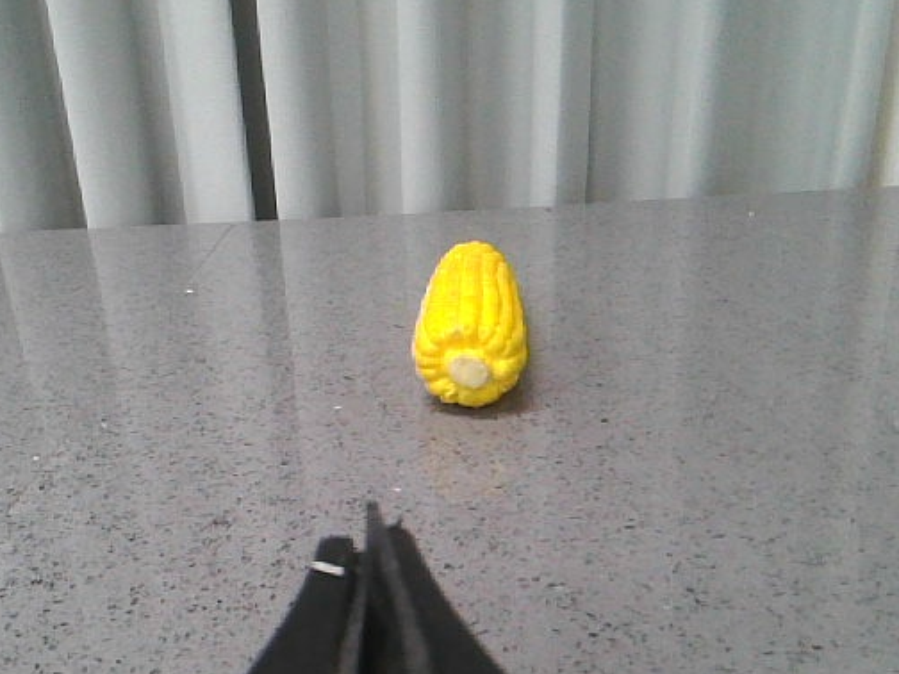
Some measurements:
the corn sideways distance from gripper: 0.045 m right
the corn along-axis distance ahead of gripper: 0.258 m
